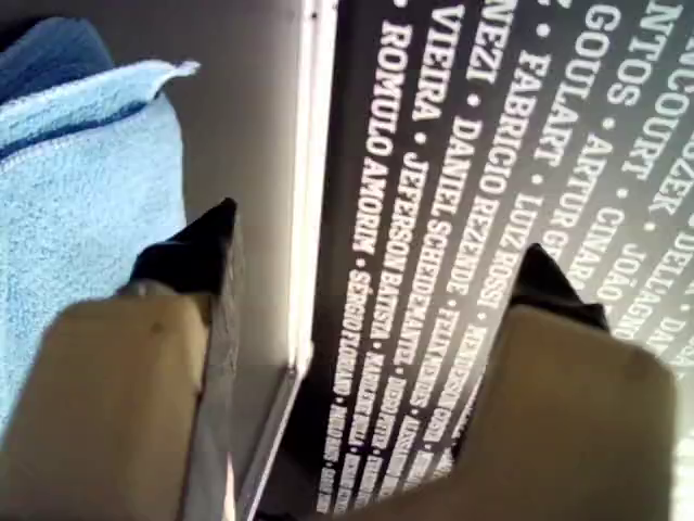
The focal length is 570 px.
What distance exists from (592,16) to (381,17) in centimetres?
18.5

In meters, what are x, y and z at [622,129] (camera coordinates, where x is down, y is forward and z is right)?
(-0.135, 0.550, 0.292)

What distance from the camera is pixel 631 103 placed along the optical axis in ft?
1.742

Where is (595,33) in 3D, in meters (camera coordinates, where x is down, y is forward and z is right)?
(-0.206, 0.495, 0.240)

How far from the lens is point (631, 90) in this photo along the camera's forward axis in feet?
1.714

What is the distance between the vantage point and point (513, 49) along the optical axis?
20.65 inches

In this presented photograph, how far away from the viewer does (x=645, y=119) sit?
1.765 feet

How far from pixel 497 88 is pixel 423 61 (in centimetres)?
7.7

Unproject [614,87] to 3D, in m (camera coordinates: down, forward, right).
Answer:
(-0.168, 0.524, 0.270)

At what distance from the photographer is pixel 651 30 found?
18.99 inches

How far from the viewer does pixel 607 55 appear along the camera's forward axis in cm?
50.6

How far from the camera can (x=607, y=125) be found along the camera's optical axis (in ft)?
1.810

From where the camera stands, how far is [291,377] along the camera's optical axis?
32.66 inches

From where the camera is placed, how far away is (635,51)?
0.497 meters
